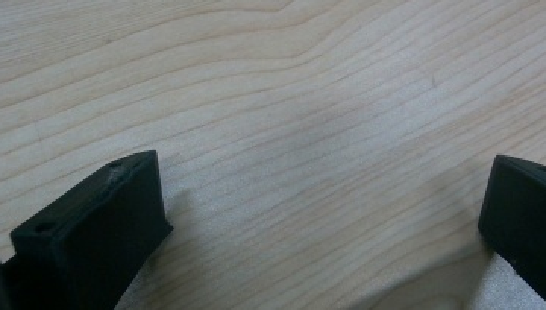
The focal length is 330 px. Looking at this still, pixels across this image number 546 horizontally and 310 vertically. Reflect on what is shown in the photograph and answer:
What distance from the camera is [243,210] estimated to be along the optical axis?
9.9 cm

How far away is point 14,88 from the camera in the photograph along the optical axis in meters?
0.122

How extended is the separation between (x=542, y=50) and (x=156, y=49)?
5.77 inches

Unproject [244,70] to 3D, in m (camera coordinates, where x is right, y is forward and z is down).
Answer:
(-0.010, 0.121, -0.031)

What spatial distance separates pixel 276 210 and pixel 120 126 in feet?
0.197

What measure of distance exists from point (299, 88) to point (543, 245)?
81 millimetres

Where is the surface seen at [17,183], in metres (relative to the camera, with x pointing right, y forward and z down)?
(-0.079, 0.106, 0.009)

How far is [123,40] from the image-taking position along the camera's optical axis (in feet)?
0.424

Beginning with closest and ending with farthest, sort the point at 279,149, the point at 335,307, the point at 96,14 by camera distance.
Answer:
the point at 335,307 → the point at 279,149 → the point at 96,14

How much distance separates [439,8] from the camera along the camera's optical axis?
0.427 feet

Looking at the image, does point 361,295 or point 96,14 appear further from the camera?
point 96,14

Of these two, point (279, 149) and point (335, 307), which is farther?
point (279, 149)

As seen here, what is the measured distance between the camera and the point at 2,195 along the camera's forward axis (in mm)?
105

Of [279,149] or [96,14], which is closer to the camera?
[279,149]

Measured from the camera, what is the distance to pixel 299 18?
0.130 meters

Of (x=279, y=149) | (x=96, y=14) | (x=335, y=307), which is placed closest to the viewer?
(x=335, y=307)

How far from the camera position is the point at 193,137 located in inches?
4.33

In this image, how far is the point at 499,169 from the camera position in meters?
0.076

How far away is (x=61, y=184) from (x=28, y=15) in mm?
79

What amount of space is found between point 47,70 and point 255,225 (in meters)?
0.097

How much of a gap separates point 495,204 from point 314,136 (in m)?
0.054

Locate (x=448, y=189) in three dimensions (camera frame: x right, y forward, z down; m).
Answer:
(0.054, 0.098, 0.011)

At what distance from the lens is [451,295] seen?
3.39 inches
